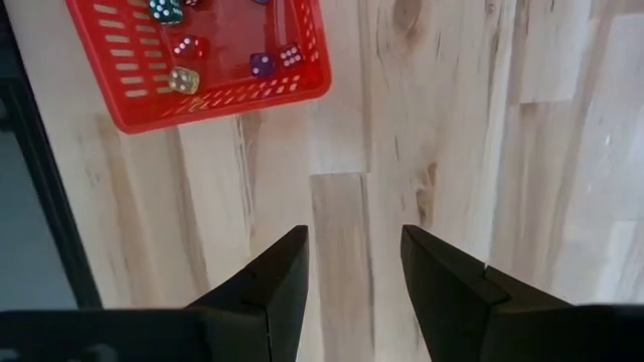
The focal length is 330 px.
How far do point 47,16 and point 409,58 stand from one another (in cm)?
23.0

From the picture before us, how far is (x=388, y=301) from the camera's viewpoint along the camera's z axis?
0.265 metres

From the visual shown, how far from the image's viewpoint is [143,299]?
10.67 inches

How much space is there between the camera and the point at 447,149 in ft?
0.740

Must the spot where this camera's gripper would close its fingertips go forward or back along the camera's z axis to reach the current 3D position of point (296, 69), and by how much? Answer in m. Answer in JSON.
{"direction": "forward", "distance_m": 0.089}

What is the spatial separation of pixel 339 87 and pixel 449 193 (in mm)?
108

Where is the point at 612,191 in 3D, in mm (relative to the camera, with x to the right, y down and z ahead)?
(203, 8, 232)

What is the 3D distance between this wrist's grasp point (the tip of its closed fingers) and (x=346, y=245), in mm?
144

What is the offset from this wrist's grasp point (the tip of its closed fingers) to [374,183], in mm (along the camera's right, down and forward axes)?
(22, -17, 125)

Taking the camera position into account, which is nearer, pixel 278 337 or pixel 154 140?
pixel 278 337

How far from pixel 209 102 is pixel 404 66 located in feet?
0.398

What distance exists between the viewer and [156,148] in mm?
230

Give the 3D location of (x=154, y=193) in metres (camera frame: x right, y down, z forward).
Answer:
(-0.129, 0.010, 0.241)

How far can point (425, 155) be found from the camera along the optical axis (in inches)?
8.94

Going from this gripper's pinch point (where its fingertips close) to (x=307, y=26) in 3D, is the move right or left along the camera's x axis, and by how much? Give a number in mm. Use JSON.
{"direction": "left", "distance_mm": 22}

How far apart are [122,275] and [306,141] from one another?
189mm

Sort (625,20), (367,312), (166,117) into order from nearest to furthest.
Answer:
(166,117) < (625,20) < (367,312)

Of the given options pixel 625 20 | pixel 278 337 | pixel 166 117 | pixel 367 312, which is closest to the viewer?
pixel 278 337

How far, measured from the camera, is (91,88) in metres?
0.218

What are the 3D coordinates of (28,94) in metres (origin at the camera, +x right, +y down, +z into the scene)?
(-0.203, -0.059, 0.219)

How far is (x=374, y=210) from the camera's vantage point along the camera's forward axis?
0.790 ft

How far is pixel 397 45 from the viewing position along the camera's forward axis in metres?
0.206

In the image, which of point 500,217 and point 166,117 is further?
point 500,217

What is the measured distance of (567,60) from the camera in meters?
0.206

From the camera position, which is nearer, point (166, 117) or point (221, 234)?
point (166, 117)

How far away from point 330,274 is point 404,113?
0.441 feet
